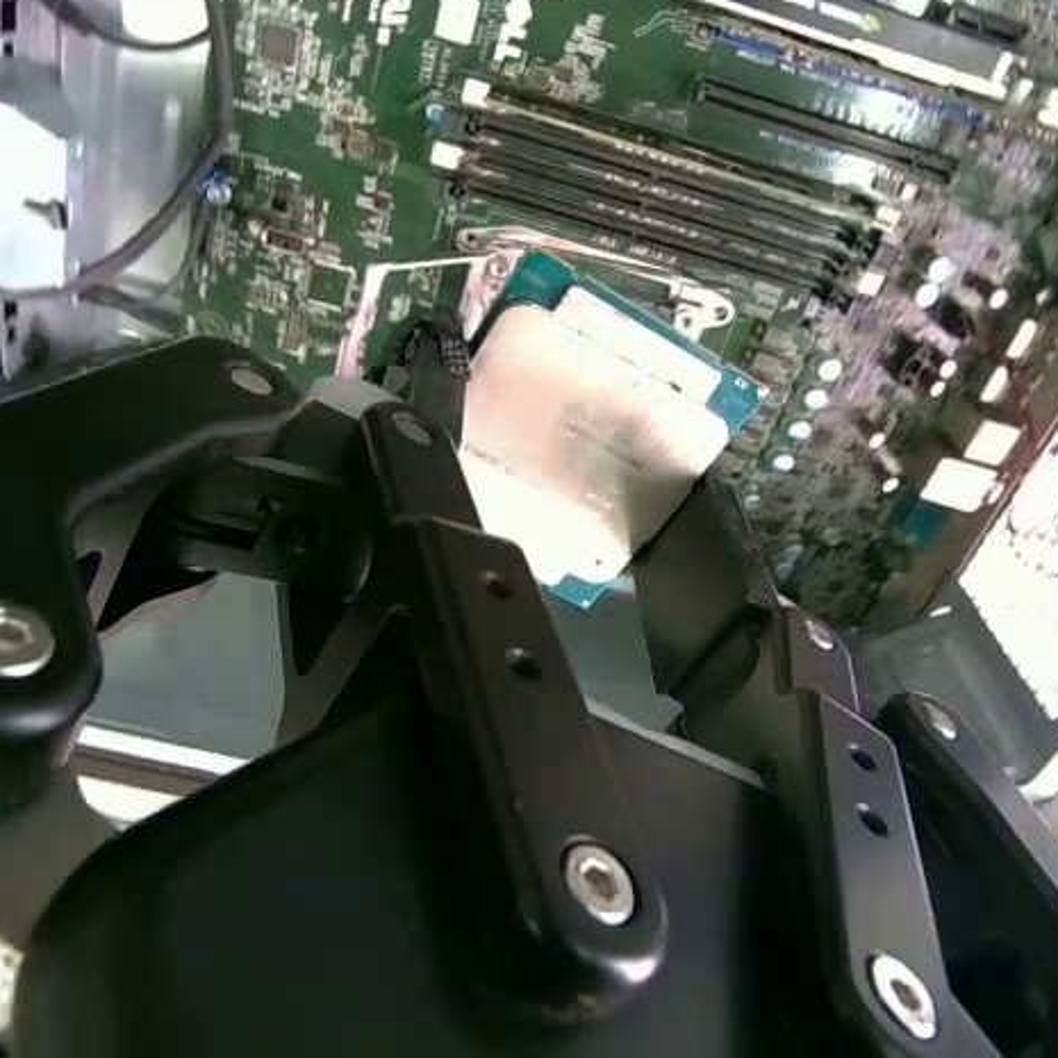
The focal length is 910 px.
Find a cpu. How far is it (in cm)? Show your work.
Pixel: (590, 442)
Endpoints: (465, 359), (681, 503)
Apparent size = √((681 − 465)² + (503 − 359)²) = 260 px
Actual size ≈ 4.6 cm
Distance from the camera = focal length × actual size / apparent size = 910 × 4.6 / 260 = 16.1 cm
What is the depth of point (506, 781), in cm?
6.8
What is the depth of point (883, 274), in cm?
30.4
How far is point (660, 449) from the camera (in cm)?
15.2
